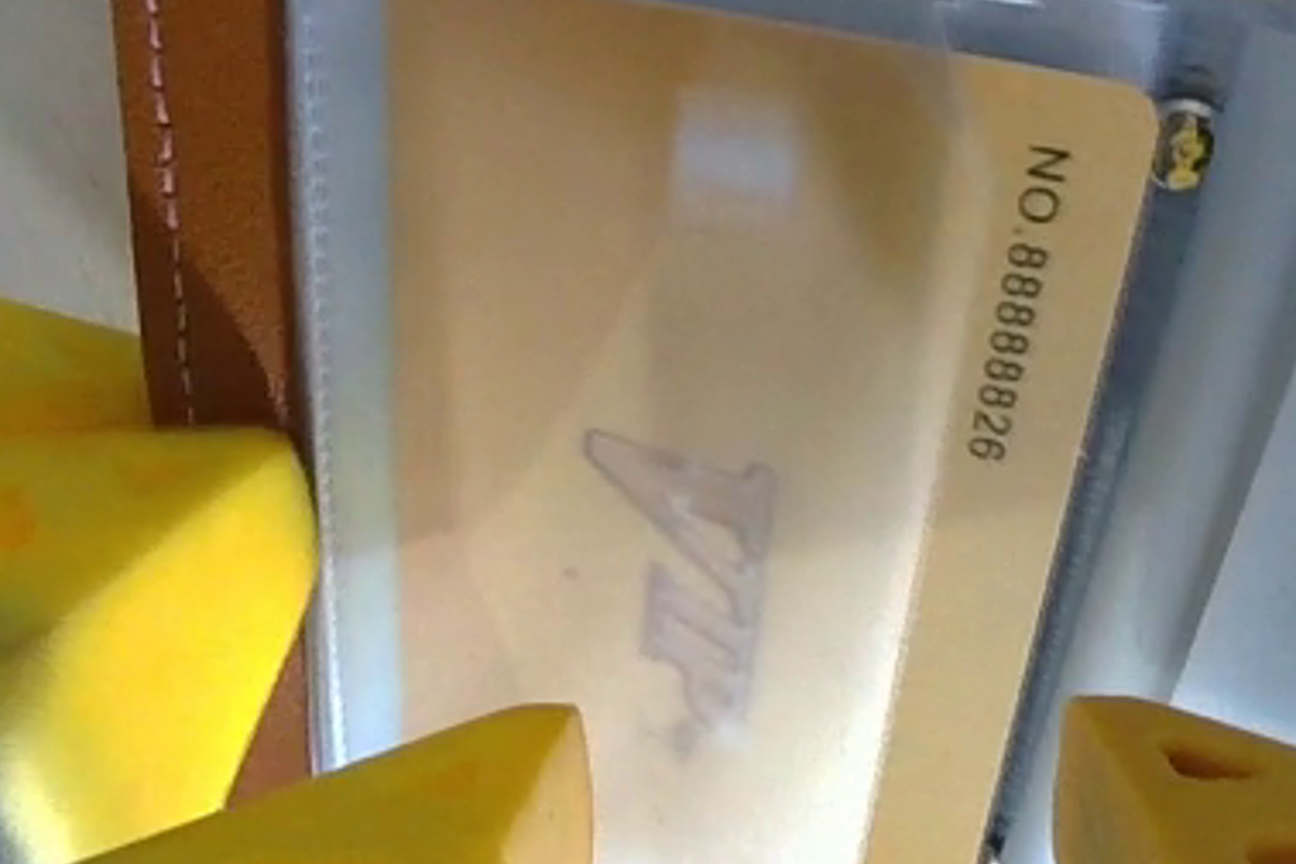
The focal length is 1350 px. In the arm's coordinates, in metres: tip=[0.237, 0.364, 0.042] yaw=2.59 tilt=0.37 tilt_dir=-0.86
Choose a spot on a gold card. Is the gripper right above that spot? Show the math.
Gold card: at (749, 468)
Going straight down, the gripper lands at: (891, 638)
Offset right in the picture ≈ -0.010 m
Offset up in the picture ≈ 0.015 m
Picture right, in the arm's axes = (cos(yaw), sin(yaw)) = (cos(2.59), sin(2.59)) = (-0.852, 0.524)
Picture up, in the arm's axes = (-sin(yaw), cos(yaw)) = (-0.524, -0.852)
Move = offset right × picture right + offset up × picture up = -0.010 × (-0.852, 0.524) + 0.015 × (-0.524, -0.852) = (0.001, -0.018) m
Target = tip + move = (0.237, 0.364) + (0.001, -0.018) = (0.238, 0.346) m
Distance to move = √(0.001² + (-0.018)²) = 0.018 m
Lined up (within 0.02 m)? 0.018 < 0.02, so yes
